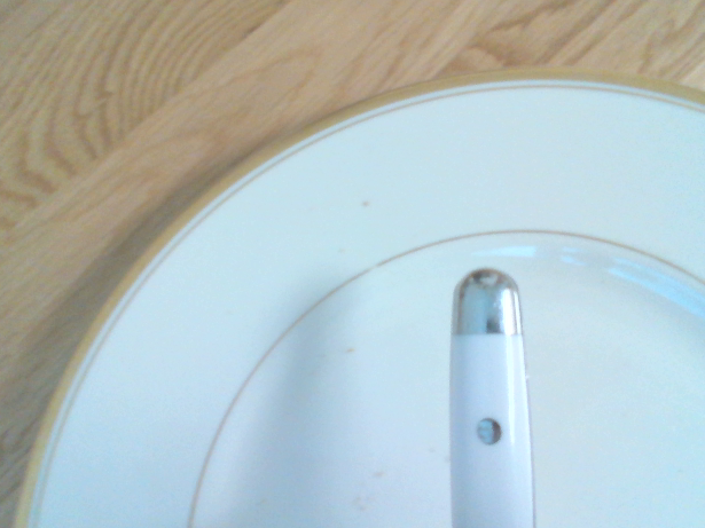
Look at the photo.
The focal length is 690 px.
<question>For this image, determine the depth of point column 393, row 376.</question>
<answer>0.201m.</answer>
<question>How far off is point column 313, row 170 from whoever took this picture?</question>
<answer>0.199m.</answer>
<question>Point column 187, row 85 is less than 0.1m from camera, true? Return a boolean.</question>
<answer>False</answer>
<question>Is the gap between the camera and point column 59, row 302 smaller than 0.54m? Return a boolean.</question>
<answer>True</answer>
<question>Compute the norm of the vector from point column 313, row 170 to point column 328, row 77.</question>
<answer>0.043m.</answer>
